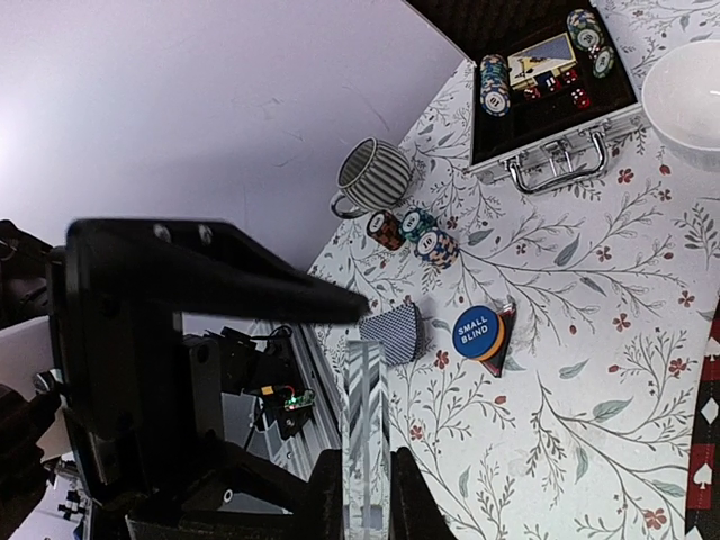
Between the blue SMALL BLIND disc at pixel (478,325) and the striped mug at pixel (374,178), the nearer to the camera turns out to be the blue SMALL BLIND disc.
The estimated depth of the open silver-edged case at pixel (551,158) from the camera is 35 cm.
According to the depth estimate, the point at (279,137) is 61 cm from the camera.
